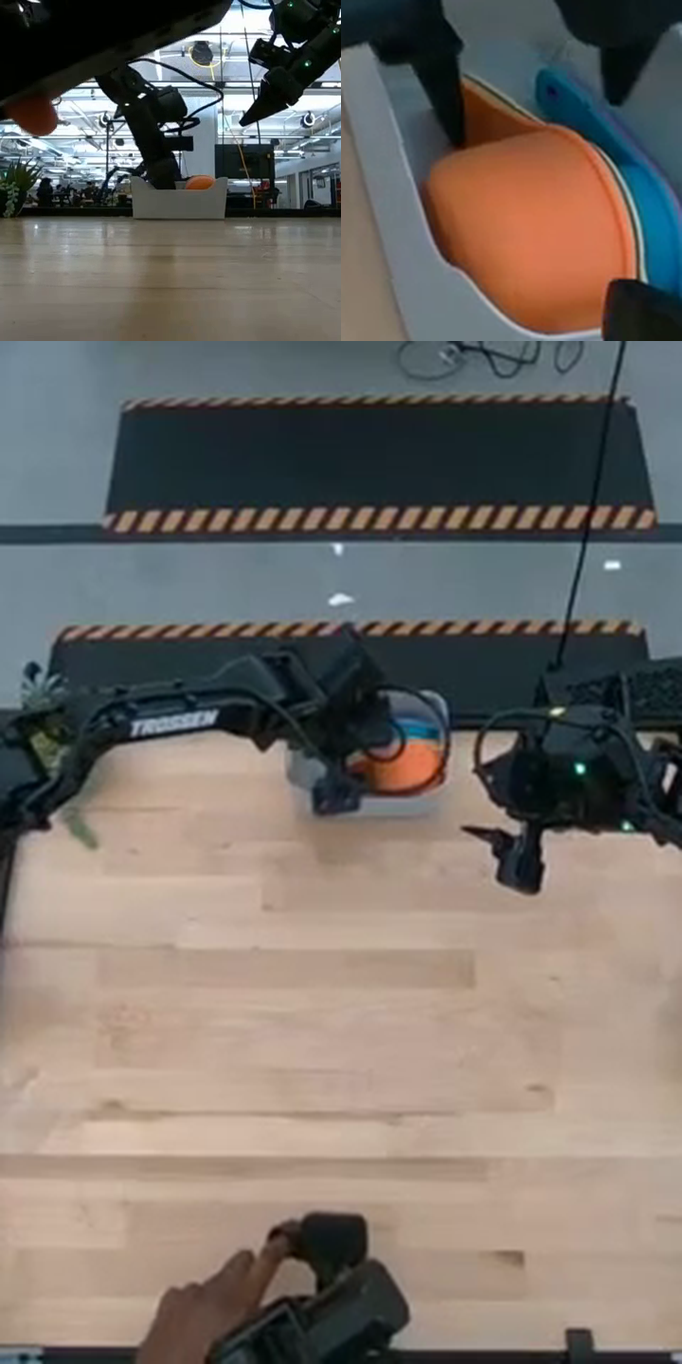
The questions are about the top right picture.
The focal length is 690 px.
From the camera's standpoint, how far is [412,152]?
1.084 feet

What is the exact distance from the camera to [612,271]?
10.40 inches

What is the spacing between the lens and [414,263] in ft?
0.870

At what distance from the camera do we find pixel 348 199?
305 mm

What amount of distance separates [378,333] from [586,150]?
11.0 cm

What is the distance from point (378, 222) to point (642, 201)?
10.8cm

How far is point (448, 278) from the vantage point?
0.796ft

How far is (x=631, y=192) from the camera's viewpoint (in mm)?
280

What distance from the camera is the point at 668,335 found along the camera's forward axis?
9.4cm

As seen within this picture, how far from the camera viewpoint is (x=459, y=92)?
11.32 inches

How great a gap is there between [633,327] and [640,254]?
0.561 ft

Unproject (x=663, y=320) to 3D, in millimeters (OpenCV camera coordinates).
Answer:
(19, 20, 96)

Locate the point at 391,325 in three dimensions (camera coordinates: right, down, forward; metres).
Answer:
(-0.050, 0.064, 0.284)

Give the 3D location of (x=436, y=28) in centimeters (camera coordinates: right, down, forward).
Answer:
(-2.8, -5.1, 25.1)

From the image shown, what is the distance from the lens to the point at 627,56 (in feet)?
1.044
